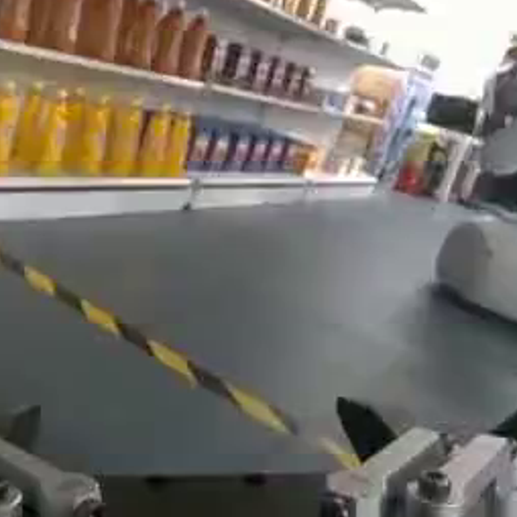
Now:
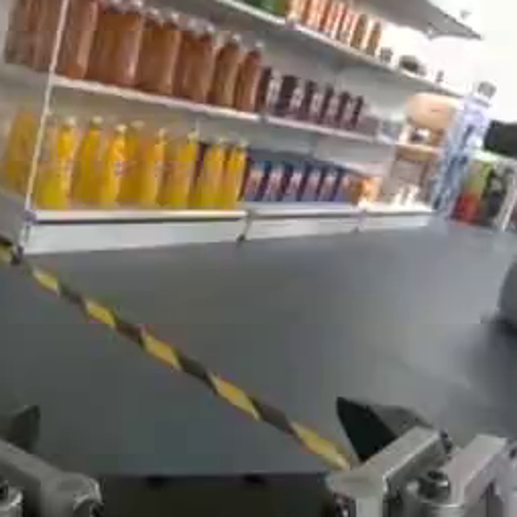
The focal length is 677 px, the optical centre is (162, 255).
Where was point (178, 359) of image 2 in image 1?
[117, 326]
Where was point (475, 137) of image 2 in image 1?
[418, 109]
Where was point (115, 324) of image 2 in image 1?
[54, 293]
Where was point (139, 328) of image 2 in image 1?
[79, 297]
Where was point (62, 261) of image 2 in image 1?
[1, 230]
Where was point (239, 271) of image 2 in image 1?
[183, 240]
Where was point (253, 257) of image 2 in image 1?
[198, 226]
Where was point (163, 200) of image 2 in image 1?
[106, 168]
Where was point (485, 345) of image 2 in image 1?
[422, 310]
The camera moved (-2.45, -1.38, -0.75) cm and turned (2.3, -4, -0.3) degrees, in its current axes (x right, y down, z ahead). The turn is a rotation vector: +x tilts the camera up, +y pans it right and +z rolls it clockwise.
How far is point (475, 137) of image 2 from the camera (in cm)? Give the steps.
Same point in image 1: (418, 109)
Lens distortion: small
With the camera's turn undone = (418, 109) rotated by (-2.3, 4, 0.3) degrees = (472, 135)
Parallax in x = 472 - 475 = -3 px, too small to triangulate
Estimated depth ~ 406.4 cm
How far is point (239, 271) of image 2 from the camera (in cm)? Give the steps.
Same point in image 1: (183, 240)
Lens distortion: small
With the camera's turn undone = (183, 240) rotated by (-2.3, 4, 0.3) degrees = (230, 267)
Parallax in x = 230 - 239 = -9 px, too small to triangulate
Estimated depth ~ 206.3 cm
